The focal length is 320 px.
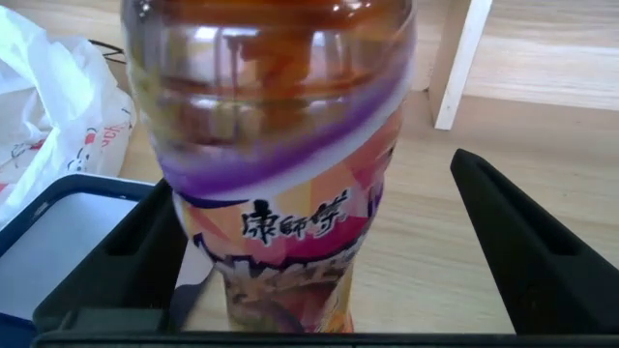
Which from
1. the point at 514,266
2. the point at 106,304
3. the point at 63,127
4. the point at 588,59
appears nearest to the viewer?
the point at 106,304

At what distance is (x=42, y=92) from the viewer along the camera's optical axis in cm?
27.6

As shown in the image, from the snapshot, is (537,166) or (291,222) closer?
(291,222)

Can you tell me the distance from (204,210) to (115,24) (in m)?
0.584

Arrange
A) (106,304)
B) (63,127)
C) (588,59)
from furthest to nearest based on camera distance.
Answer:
(588,59) → (63,127) → (106,304)

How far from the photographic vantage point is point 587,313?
62 mm

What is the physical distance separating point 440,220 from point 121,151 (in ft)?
0.996

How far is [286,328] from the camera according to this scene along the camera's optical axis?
0.100m

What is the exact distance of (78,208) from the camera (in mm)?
180

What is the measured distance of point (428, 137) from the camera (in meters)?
0.343

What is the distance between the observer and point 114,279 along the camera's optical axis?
6.8 cm

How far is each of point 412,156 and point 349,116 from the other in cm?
28.3

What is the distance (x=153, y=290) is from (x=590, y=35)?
0.478 metres

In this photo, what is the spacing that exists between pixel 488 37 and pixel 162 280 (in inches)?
17.48

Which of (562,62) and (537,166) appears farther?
(562,62)

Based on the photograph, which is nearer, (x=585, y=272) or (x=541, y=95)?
(x=585, y=272)

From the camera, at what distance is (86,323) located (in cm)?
5.8

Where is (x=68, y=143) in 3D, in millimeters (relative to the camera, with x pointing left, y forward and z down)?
(198, 262, -24)

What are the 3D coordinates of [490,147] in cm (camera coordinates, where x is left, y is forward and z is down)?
(-19.3, 32.9, -2.7)

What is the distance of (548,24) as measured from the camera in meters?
0.357

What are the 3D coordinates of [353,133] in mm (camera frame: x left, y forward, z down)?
(-8, 56, -7)

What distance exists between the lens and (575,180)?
0.286m

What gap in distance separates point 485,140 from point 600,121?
14.9 cm
